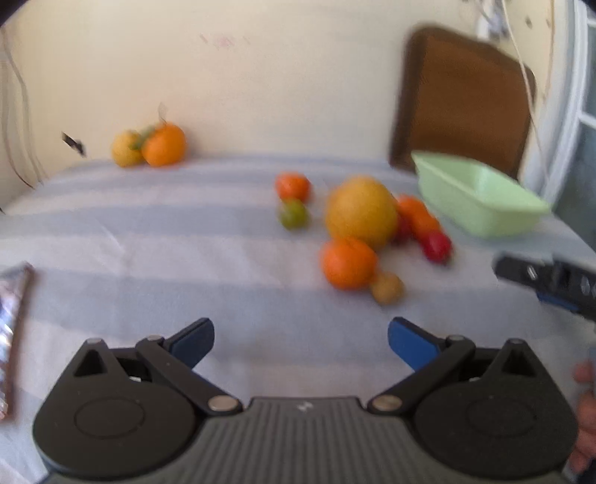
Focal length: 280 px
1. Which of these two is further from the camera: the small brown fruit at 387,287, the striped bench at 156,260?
striped bench
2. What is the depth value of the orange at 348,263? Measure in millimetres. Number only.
197
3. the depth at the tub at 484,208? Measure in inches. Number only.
9.4
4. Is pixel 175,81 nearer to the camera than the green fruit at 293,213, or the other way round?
green fruit at 293,213
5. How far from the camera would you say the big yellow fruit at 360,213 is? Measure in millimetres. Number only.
220
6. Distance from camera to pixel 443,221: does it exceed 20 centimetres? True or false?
True
